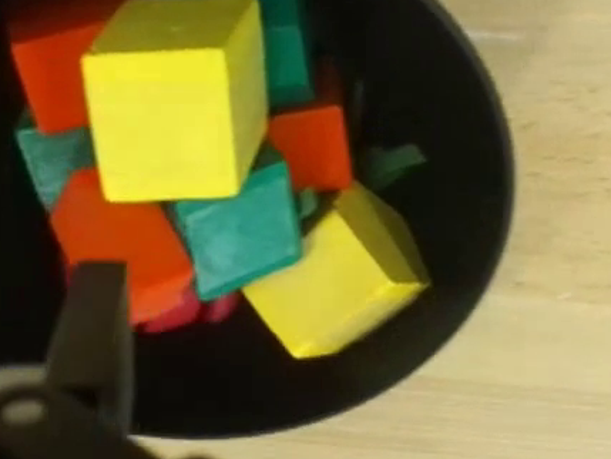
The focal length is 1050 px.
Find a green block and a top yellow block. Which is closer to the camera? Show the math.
Green block: at (241, 233), depth ≈ 26.5 cm
Top yellow block: at (173, 116), depth ≈ 23.3 cm
Depths: 23.3 < 26.5
Answer: top yellow block
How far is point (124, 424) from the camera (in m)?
0.138
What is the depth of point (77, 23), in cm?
25.6
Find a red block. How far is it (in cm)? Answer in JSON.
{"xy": [60, 53], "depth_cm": 25.7}
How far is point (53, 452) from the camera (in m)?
0.106
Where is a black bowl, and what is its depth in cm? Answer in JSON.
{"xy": [453, 208], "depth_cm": 28.3}
